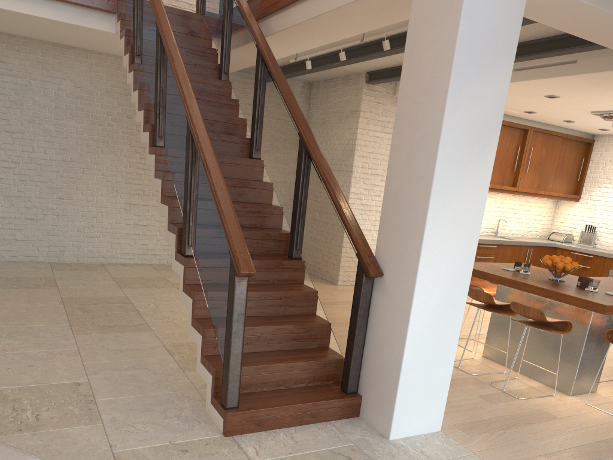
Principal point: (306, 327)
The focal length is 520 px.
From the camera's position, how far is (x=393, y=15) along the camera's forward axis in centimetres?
410

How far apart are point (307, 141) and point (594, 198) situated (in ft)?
24.2

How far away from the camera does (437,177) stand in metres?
2.95

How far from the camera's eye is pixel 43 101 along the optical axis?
6853 millimetres

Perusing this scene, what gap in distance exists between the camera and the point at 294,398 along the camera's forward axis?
3.49 metres

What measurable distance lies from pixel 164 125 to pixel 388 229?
2229mm

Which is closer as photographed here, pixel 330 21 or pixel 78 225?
pixel 330 21

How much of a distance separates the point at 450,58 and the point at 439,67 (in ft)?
0.27

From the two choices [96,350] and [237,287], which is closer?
[237,287]

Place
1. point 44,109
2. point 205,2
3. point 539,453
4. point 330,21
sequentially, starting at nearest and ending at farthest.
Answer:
point 539,453 → point 330,21 → point 205,2 → point 44,109

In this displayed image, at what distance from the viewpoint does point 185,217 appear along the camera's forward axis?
3.79 m

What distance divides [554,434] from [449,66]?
2584mm

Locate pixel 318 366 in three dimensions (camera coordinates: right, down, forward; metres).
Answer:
(0.08, 0.28, 3.70)

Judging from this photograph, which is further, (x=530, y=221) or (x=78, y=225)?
(x=530, y=221)

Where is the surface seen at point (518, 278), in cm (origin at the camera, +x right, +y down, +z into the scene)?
(187, -43, 461)

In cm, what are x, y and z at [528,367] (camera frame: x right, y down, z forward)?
(208, 38, 491)

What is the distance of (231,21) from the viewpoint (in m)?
5.30

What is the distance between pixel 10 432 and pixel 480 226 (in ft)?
9.96

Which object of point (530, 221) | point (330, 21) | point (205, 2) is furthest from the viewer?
point (530, 221)

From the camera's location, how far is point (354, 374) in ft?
11.9

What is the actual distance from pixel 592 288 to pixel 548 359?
0.74 m

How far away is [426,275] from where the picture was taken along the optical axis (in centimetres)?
313

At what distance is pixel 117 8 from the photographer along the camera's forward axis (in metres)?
5.64
